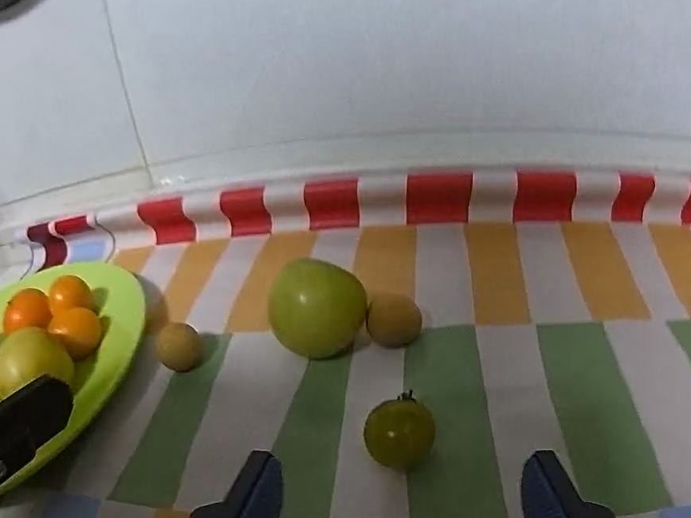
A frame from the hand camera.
Query: Grasp planning: width of the small tan round fruit at (393, 319)? Round it.
Result: about 3 cm
Query: Range to the small tan round fruit at (393, 319)? Round it.
Result: about 24 cm
Query: Please report the distance between the lens and the pale yellow-green fruit at (33, 362). Round it.
Result: about 20 cm
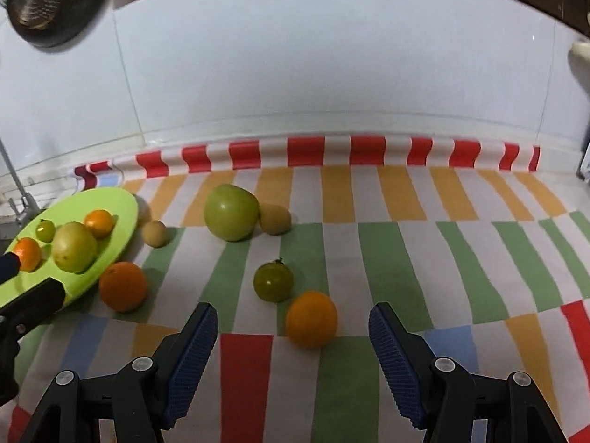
Query: Range to the green tomato? Round it.
Result: about 19 cm
Query: Please report the distance between the lens and the green plate. Round it.
Result: about 29 cm
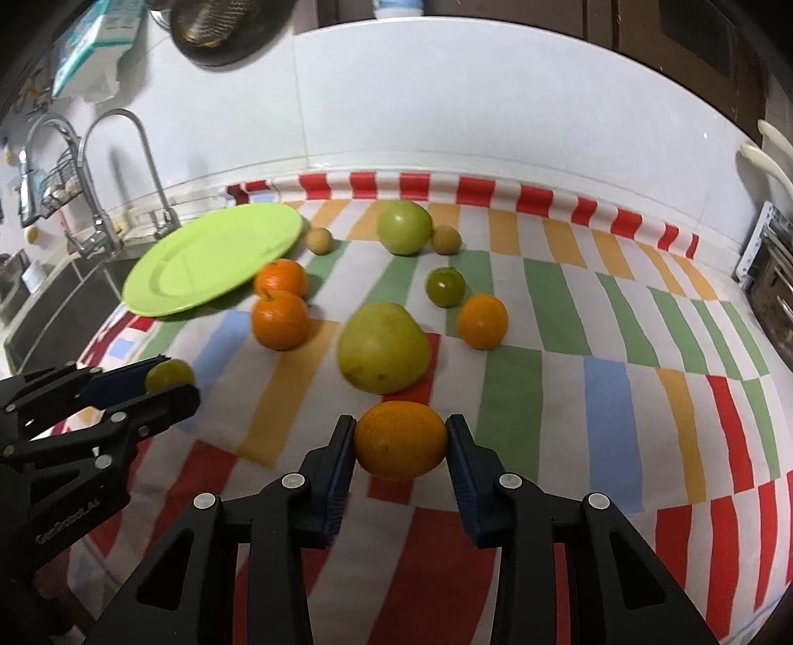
Query: Range to the orange? Round it.
Result: about 10 cm
Query: Please report the distance between the lens and the green fruit. Round it.
Result: about 12 cm
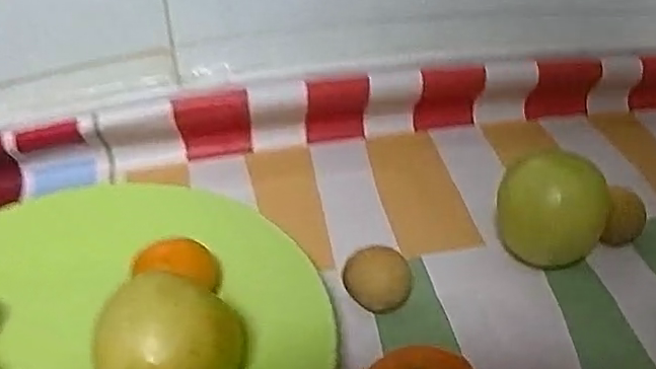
Query: Range to the big green apple at (550, 207)? Round it.
Result: about 24 cm
Query: Please report the distance between the lens and the yellow-green apple at (165, 342). Round it.
Result: about 17 cm
